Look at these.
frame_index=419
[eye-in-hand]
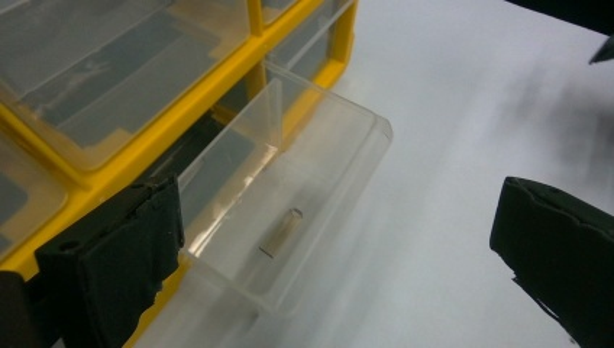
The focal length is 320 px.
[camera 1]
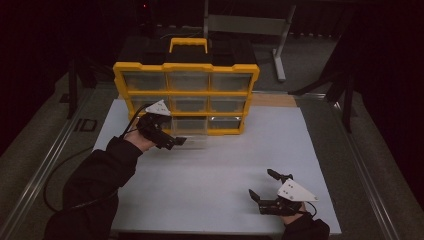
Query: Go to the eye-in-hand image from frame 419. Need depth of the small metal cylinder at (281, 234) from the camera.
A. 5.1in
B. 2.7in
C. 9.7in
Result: C
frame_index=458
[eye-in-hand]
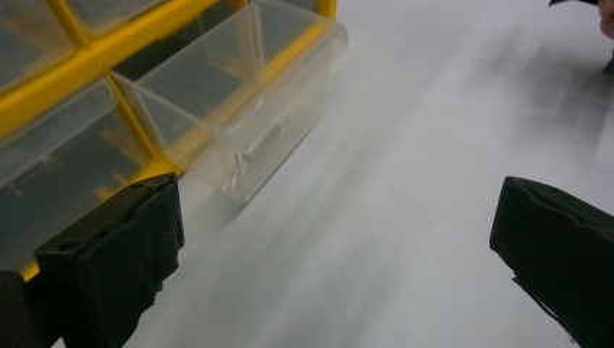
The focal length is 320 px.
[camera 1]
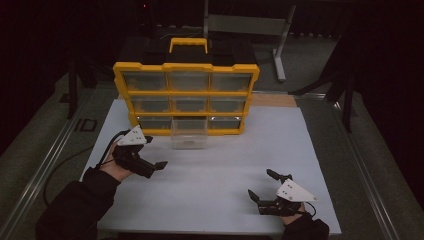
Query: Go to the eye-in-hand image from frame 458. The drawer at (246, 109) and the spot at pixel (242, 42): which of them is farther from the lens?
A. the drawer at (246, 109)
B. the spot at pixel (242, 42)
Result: B
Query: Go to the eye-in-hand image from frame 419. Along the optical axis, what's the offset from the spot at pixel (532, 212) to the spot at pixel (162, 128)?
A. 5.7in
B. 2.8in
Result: B
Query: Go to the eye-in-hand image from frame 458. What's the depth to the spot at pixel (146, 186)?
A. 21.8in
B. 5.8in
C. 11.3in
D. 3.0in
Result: D
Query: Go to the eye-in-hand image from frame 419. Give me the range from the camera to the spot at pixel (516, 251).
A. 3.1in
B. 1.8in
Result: A
